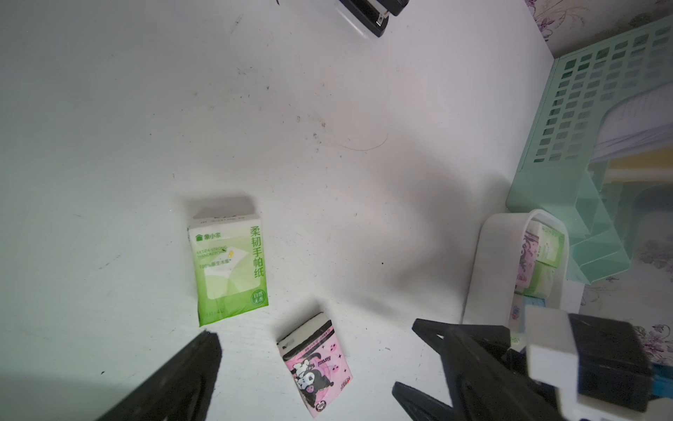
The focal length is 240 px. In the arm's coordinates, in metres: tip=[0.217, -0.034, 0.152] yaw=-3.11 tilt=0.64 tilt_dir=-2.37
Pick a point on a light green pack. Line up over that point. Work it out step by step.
Light green pack: at (229, 269)
Spot straight below the gripper: (265, 265)
Offset right in the image ≈ -0.028 m
Offset up in the image ≈ 0.001 m
Image right, in the arm's axes = (cos(yaw), sin(yaw)) = (cos(-3.11), sin(-3.11)) = (-1.000, -0.032)
Image up, in the arm's axes = (-sin(yaw), cos(yaw)) = (0.032, -1.000)
Move = offset right × image right + offset up × image up = -0.028 × (-1.000, -0.032) + 0.001 × (0.032, -1.000) = (0.028, 0.000) m
Target = tip + move = (0.217, -0.034) + (0.028, 0.000) = (0.245, -0.034) m
Length of the move = √(0.028² + 0.000²) = 0.028 m
Lined up before moving (within 0.02 m)? 0.028 ≥ 0.02, so no
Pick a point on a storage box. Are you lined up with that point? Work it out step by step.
Storage box: at (484, 273)
Spot straight below the gripper: (265, 265)
Offset right in the image ≈ 0.322 m
Offset up in the image ≈ -0.056 m
Image right, in the arm's axes = (cos(yaw), sin(yaw)) = (cos(-3.11), sin(-3.11)) = (-1.000, -0.032)
Image up, in the arm's axes = (-sin(yaw), cos(yaw)) = (0.032, -1.000)
Move = offset right × image right + offset up × image up = 0.322 × (-1.000, -0.032) + (-0.056) × (0.032, -1.000) = (-0.324, 0.046) m
Target = tip + move = (0.217, -0.034) + (-0.324, 0.046) = (-0.107, 0.012) m
Length of the move = √((-0.324)² + 0.046²) = 0.327 m
Lined up (within 0.02 m)? 0.327 ≥ 0.02, so no
